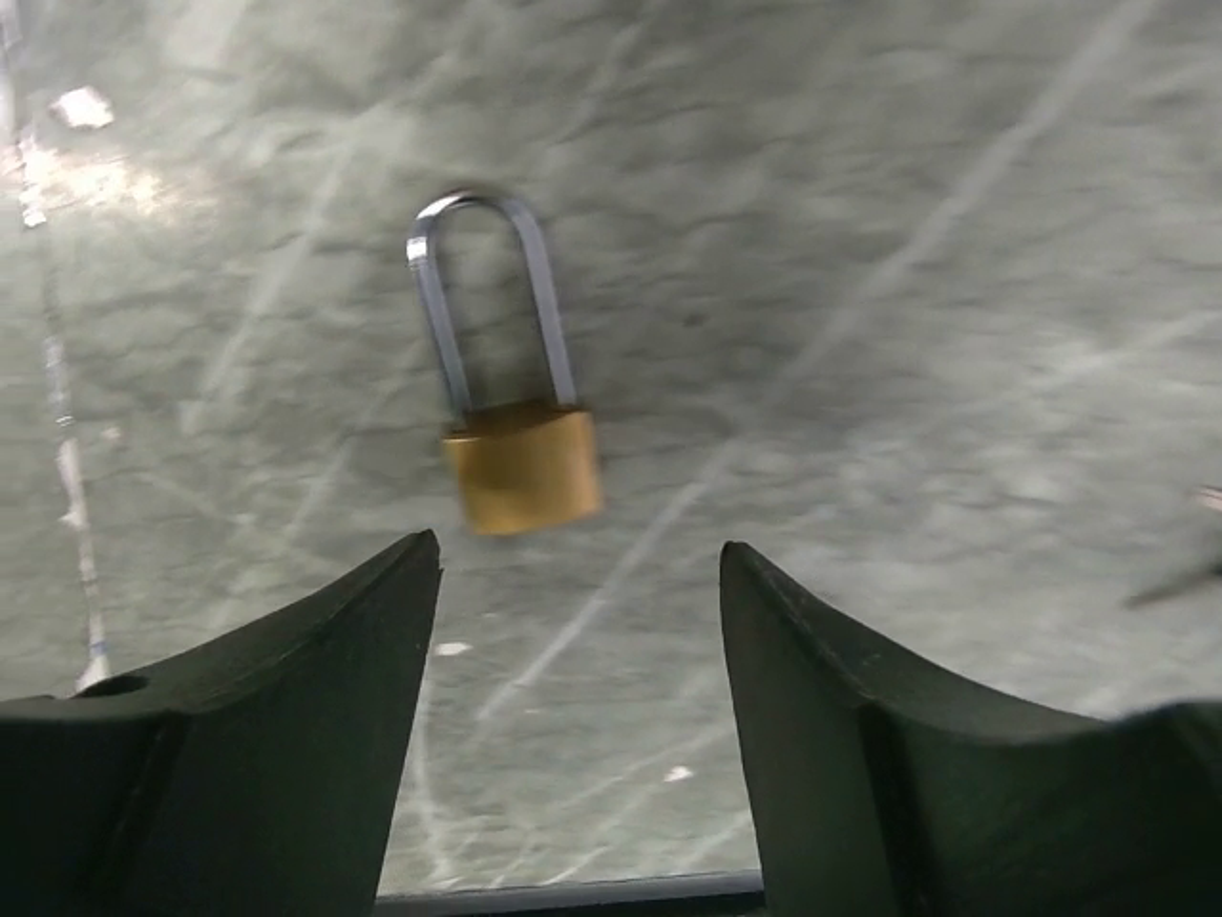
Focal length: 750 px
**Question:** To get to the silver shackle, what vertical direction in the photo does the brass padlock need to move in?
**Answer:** up

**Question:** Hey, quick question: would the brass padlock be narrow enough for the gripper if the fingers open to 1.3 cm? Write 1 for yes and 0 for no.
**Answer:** 0

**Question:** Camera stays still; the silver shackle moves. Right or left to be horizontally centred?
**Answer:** right

